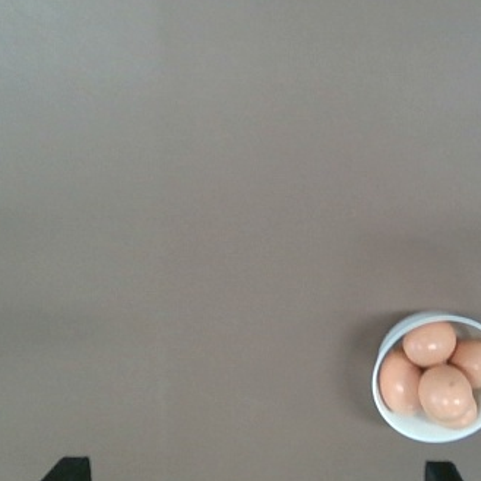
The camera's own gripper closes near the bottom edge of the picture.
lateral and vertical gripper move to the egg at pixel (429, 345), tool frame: right 121 mm; down 41 mm
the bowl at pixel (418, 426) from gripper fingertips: 360 mm
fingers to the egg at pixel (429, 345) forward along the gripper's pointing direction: 303 mm
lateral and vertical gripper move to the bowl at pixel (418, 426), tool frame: right 118 mm; down 118 mm
